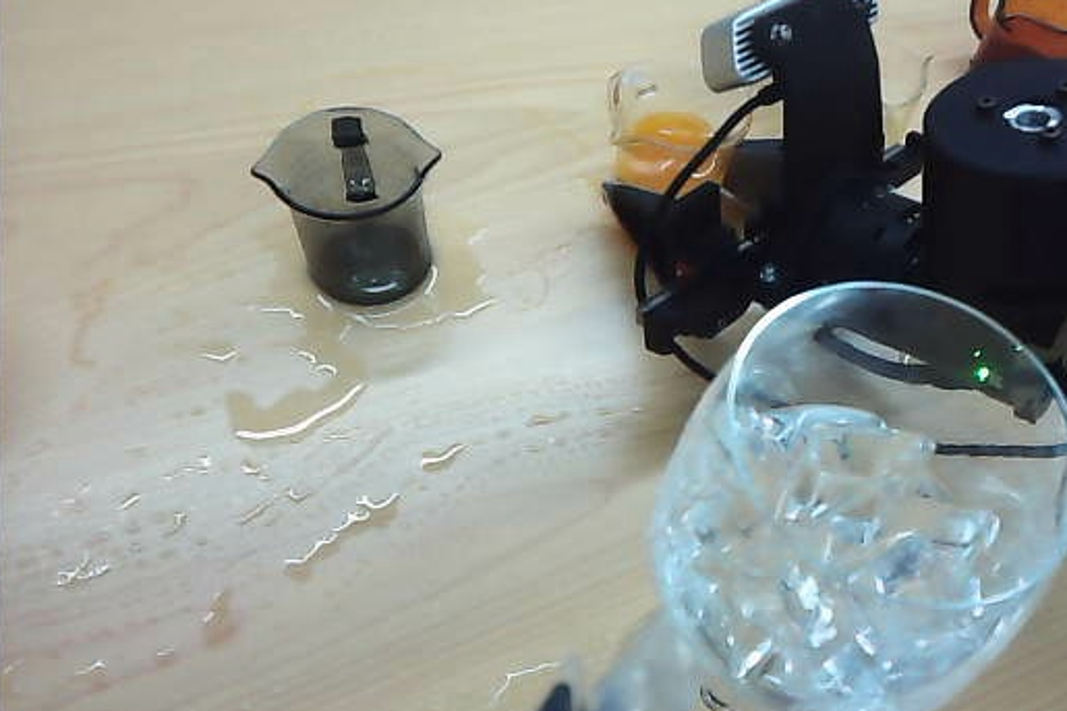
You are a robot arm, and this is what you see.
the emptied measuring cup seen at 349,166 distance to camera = 38.9 cm
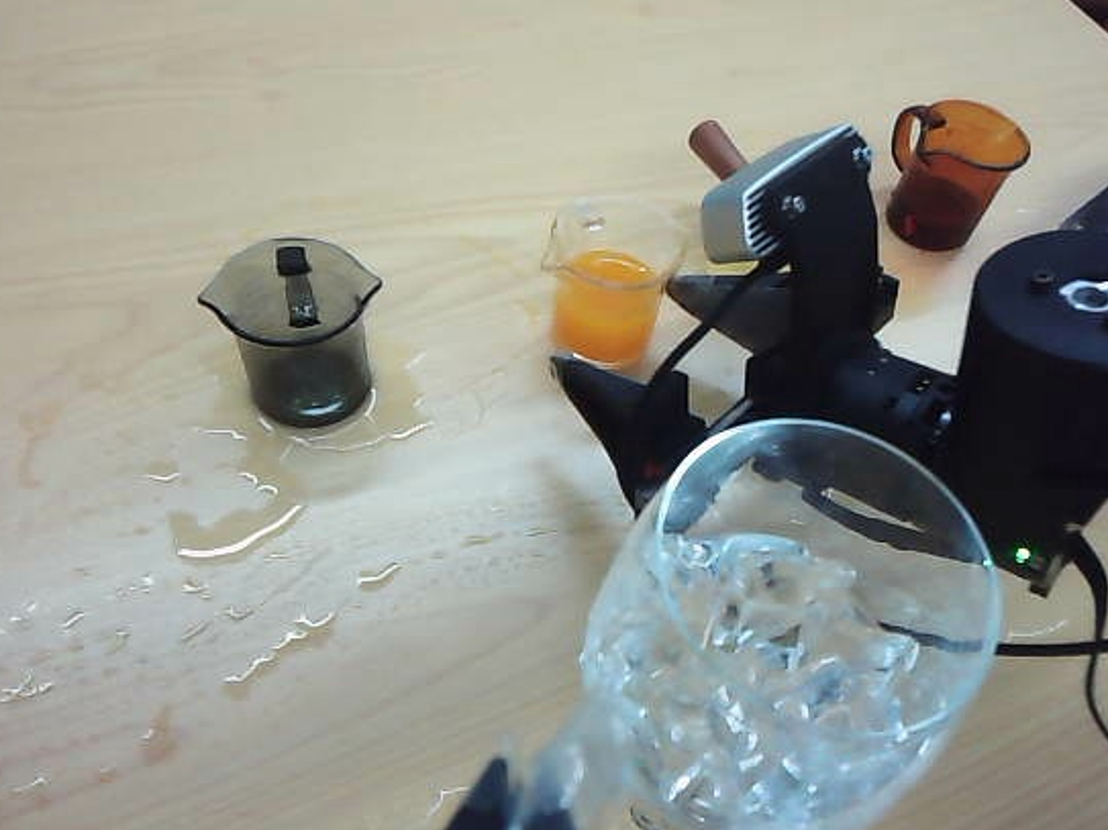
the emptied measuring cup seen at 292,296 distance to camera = 39.7 cm
